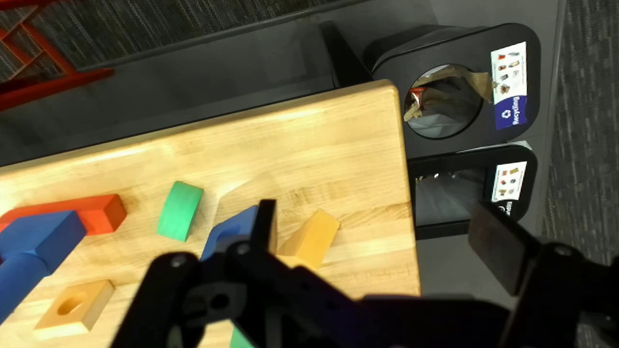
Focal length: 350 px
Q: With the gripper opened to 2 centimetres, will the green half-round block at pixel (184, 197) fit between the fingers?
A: no
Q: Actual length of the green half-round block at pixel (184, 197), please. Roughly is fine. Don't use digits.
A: seven centimetres
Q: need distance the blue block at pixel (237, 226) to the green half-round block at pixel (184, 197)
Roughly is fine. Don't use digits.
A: eight centimetres
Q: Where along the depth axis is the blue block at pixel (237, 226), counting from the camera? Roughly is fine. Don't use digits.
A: forty-five centimetres
